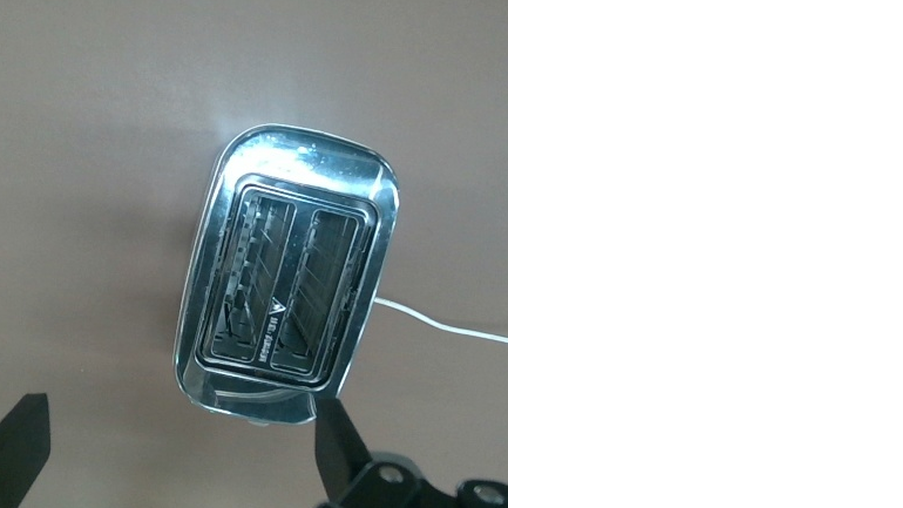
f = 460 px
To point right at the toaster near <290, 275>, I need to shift 7 cm right and 1 cm up.
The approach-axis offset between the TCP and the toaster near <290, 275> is 21 cm.
